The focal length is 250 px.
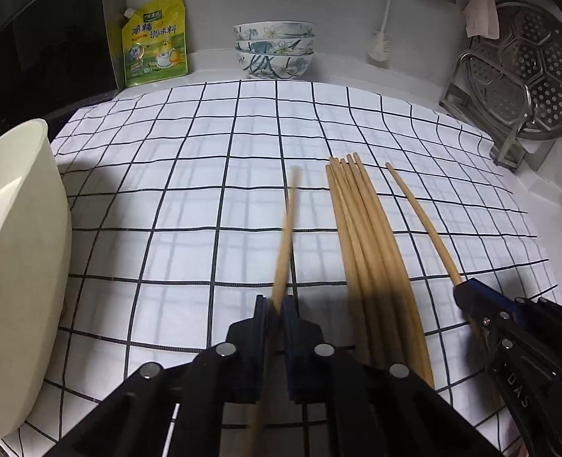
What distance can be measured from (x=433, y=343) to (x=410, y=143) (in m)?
0.235

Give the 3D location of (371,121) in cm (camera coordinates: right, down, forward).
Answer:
(11.5, -13.7, 27.4)

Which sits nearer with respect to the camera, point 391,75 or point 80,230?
point 80,230

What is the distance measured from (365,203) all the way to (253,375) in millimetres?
150

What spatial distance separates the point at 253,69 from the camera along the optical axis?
0.288 m

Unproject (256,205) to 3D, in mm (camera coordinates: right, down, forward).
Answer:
(-17, -16, 172)

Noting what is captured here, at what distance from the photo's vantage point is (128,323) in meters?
0.110

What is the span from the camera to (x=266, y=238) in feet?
0.508

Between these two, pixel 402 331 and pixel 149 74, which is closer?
pixel 402 331

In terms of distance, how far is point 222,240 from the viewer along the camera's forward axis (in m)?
0.151

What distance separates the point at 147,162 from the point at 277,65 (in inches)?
8.37

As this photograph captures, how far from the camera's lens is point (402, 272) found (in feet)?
0.472

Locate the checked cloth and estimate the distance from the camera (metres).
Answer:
(194, 197), 0.171 metres

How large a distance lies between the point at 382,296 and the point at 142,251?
0.153m

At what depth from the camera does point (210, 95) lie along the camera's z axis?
26.5cm

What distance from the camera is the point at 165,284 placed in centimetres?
12.8

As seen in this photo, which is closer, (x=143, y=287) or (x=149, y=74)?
(x=143, y=287)

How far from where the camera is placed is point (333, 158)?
211 mm
